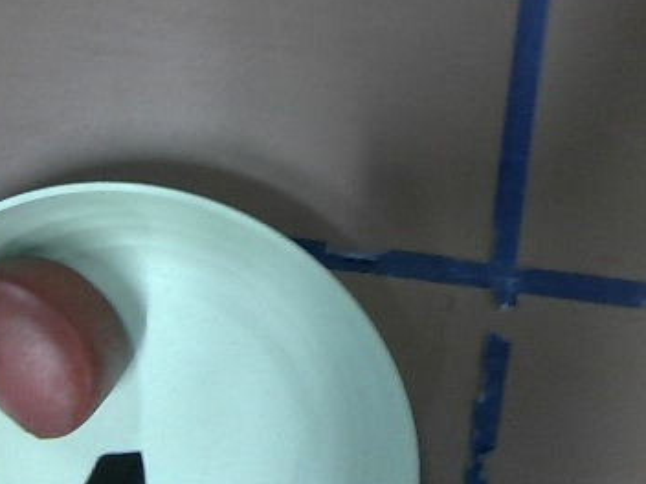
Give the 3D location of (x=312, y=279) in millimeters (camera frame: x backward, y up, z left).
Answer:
(-285, -12, 3)

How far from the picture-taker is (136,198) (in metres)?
0.283

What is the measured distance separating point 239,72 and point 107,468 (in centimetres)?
17.7

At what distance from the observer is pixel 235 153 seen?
0.981 feet

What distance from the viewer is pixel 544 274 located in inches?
11.83

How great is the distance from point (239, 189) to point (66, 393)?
0.289 ft

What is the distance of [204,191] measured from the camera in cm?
30.3

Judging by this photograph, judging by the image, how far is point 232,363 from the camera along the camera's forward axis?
0.313 m

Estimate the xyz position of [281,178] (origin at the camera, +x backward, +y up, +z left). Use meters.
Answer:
(-0.300, 0.022, 0.015)

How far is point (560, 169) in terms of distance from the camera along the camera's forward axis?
0.291m

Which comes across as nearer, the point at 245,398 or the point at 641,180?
the point at 641,180

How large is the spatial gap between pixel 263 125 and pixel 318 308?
6.6 cm

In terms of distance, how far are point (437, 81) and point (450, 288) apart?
7.4 centimetres

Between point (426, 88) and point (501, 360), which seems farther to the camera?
point (501, 360)

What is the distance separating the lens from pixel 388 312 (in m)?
0.309

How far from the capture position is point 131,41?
293 millimetres

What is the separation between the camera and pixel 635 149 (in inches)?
11.33

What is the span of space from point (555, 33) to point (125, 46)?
0.148m

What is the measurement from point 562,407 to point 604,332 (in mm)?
32

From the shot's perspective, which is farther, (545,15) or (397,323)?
(397,323)

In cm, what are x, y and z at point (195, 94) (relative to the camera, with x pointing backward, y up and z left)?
(-29.5, 5.2, 4.5)
